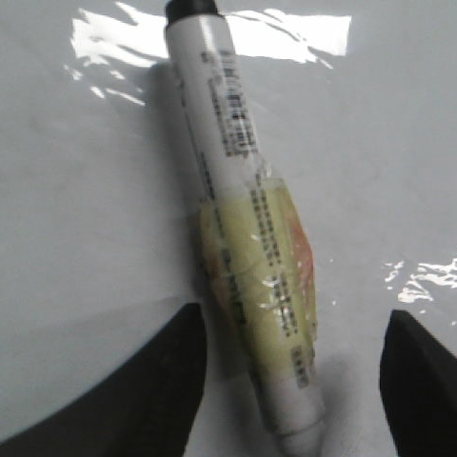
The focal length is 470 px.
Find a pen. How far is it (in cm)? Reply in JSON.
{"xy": [255, 248], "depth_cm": 11.0}
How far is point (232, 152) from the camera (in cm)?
10.7
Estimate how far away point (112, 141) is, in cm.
12.4
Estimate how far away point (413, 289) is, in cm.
15.6
